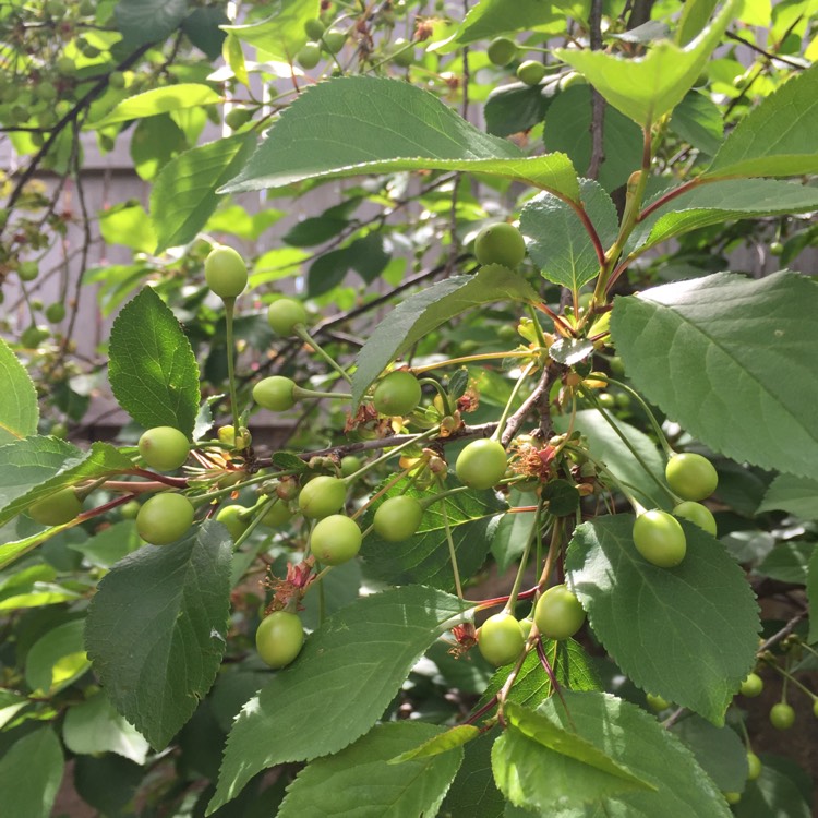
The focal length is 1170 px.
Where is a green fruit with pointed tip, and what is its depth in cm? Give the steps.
Location: (165, 518)
Opposite edges: (140, 534), (190, 502)
Size in pixels = sqrt((190 - 140)**2 + (534 - 502)**2) = 59 px
Real size ~ 1.3 cm
Distance = focal length * real size / size in pixels = 1170 * 1.3 / 59 = 25.8 cm
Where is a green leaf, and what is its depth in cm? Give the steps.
Location: (386, 139)
Opposite edges: (268, 132), (569, 161)
Size in pixels = sqrt((569 - 268)**2 + (161 - 132)**2) = 302 px
Real size ~ 6.4 cm
Distance = focal length * real size / size in pixels = 1170 * 6.4 / 302 = 24.8 cm
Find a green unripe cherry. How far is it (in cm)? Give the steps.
Location: (558, 613)
Opposite edges: (557, 585), (560, 638)
Size in pixels = sqrt((560 - 557)**2 + (638 - 585)**2) = 53 px
Real size ~ 1.2 cm
Distance = focal length * real size / size in pixels = 1170 * 1.2 / 53 = 26.5 cm
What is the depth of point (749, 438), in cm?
23.0
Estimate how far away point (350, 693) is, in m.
0.250
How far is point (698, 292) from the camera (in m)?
0.249
